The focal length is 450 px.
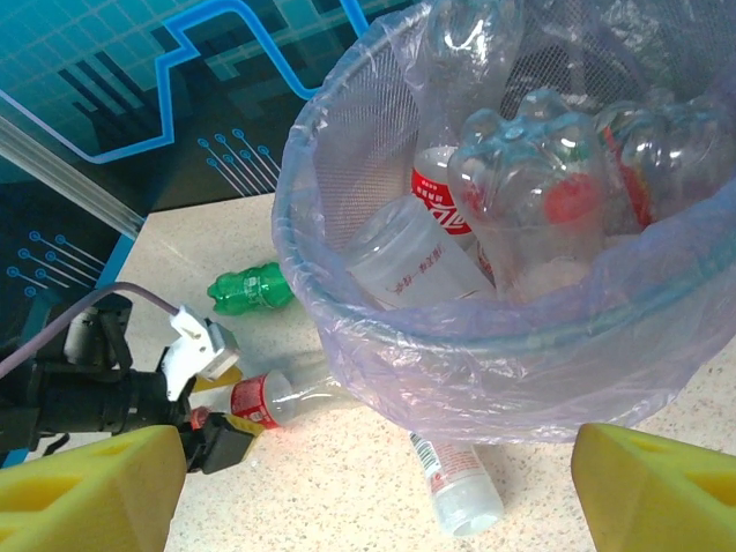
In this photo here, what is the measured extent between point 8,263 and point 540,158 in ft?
2.903

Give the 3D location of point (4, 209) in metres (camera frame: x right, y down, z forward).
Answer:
(-0.620, -0.113, 0.767)

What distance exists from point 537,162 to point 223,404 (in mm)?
485

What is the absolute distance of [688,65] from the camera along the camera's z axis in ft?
0.831

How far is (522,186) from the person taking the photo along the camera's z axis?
23.8 centimetres

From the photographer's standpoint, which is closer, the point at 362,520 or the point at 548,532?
the point at 548,532

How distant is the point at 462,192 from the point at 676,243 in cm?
11.5

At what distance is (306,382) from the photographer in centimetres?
54.4

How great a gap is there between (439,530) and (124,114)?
699mm

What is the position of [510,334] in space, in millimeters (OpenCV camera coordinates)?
(53, 22, 167)

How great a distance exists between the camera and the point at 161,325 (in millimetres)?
726

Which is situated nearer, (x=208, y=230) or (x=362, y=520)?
(x=362, y=520)

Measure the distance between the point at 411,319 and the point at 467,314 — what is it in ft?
0.080

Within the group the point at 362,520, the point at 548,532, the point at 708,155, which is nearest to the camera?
the point at 708,155

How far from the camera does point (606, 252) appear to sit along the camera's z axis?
167mm

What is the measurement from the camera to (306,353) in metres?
0.568

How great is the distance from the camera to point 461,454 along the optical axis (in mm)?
374

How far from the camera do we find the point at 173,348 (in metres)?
0.443

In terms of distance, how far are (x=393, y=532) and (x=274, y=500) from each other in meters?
0.143

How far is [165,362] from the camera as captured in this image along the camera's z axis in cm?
44.0

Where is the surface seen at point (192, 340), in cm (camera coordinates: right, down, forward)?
(-16.6, 6.1, 42.7)

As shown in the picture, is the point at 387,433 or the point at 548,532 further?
the point at 387,433

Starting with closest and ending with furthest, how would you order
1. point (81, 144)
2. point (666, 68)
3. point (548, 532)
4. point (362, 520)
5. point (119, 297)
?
point (666, 68) → point (548, 532) → point (119, 297) → point (362, 520) → point (81, 144)
